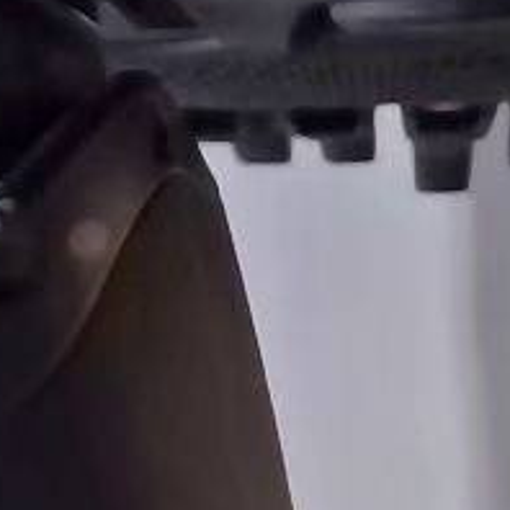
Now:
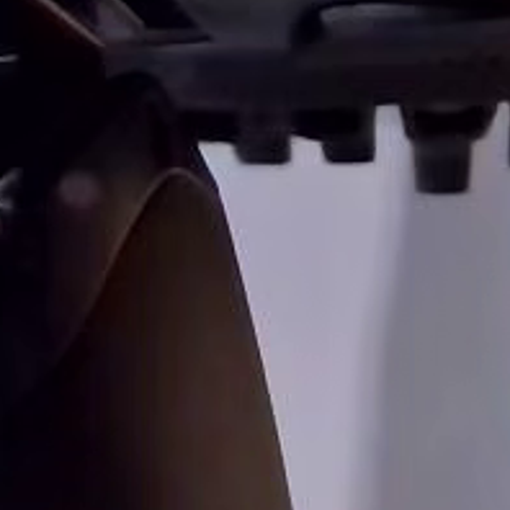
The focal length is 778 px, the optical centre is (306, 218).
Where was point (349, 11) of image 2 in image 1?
on the gripper
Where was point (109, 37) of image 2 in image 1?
on the gripper
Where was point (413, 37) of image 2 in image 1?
on the gripper
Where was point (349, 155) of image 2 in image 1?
on the gripper
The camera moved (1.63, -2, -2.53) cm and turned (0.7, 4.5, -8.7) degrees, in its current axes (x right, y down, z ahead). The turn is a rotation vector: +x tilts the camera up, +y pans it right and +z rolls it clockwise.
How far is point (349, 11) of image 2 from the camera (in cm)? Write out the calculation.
In image 1: it moves with the camera, so can't triangulate
Estimated depth ≈ 7.3 cm
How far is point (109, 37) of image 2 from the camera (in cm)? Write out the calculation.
In image 1: it moves with the camera, so can't triangulate
Estimated depth ≈ 8.0 cm
